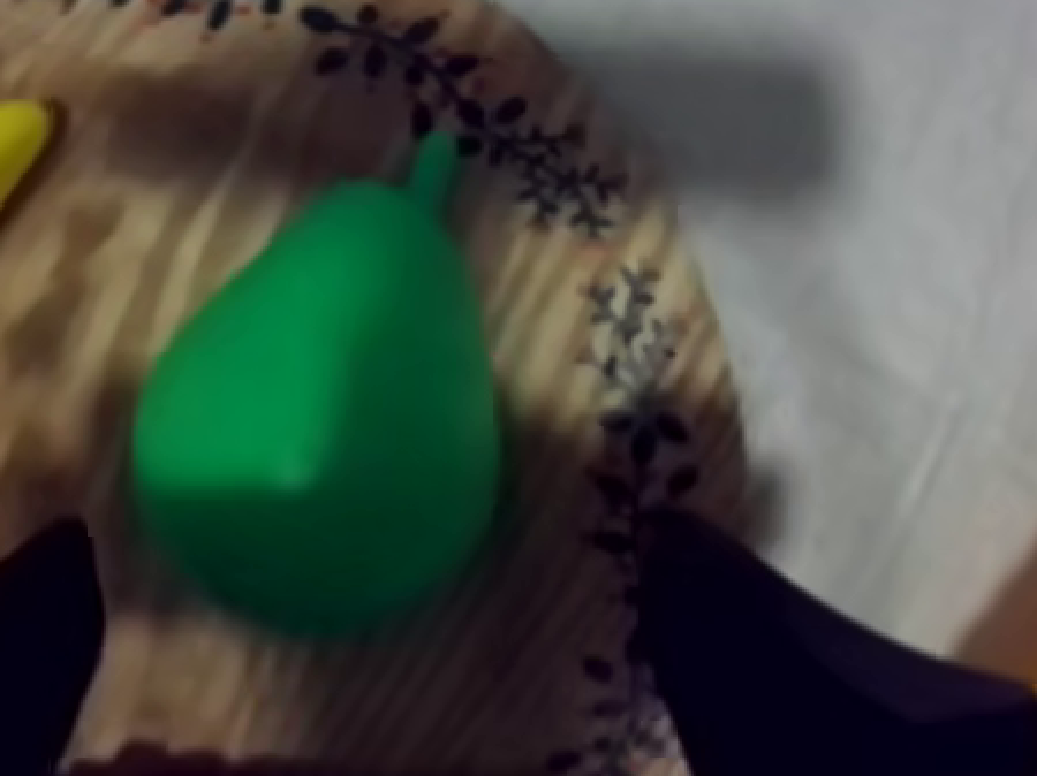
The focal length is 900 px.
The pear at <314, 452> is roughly 61 millimeters across.
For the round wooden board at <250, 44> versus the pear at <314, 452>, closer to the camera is the pear.
